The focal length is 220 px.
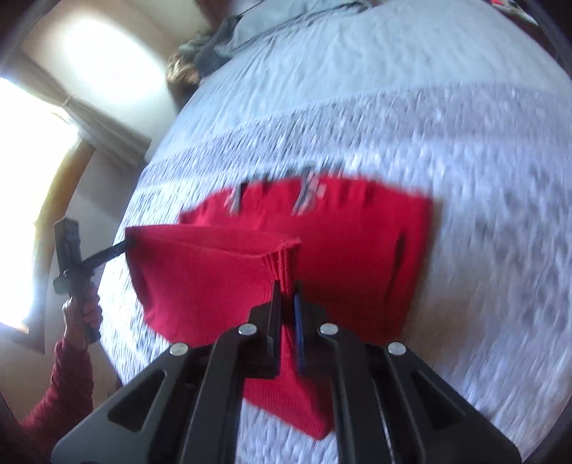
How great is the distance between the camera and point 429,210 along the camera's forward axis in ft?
0.693

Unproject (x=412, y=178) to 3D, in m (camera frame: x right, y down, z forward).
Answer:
(0.161, -0.072, 0.241)

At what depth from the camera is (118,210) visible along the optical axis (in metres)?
1.102

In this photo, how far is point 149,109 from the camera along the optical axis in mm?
1194

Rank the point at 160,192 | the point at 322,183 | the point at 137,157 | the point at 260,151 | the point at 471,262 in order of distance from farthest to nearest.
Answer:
1. the point at 137,157
2. the point at 160,192
3. the point at 260,151
4. the point at 322,183
5. the point at 471,262

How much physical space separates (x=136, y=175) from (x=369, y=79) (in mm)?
1398

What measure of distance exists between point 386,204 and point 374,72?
340 millimetres

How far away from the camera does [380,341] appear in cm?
19.0

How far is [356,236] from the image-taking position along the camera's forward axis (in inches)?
10.09

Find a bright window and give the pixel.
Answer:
[28, 178]

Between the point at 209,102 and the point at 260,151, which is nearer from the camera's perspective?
the point at 260,151

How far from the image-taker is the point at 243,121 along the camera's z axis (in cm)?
54.0

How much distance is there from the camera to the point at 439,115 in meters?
0.239

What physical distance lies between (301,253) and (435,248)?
0.169 m

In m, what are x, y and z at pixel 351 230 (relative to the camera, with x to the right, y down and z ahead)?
(0.081, -0.006, 0.263)

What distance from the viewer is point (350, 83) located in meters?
0.378

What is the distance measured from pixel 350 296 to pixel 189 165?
0.589 meters

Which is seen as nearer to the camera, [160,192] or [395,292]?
[395,292]
